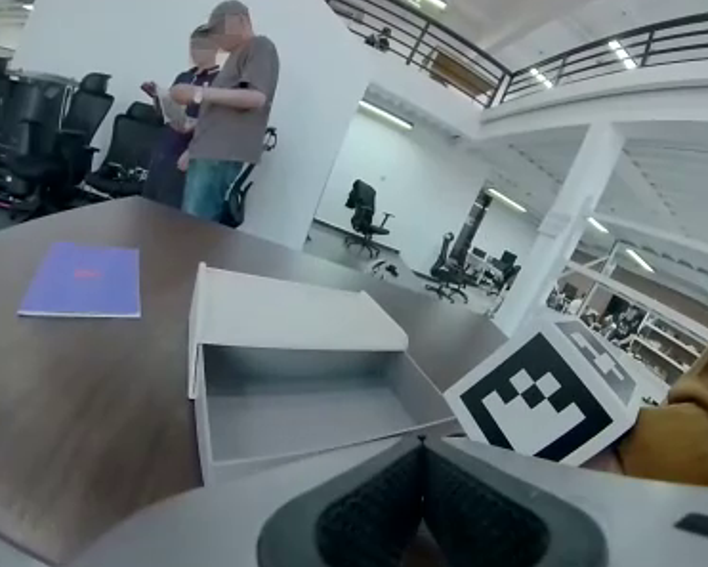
Question: How far does the camera sit from point <546, 176>, in m? No need to be exact. Digits only.
Answer: 4.3

Question: What is the distance between the camera and point <437, 65>, in m? No need to be exact. Digits only.
Answer: 3.7

Question: Does point <441, 218> sit beyond the 2.5 m mark from the camera? True or false?
Answer: True

Question: Point <247, 195> and point <399, 184>: which is further from the camera?
Answer: point <399, 184>

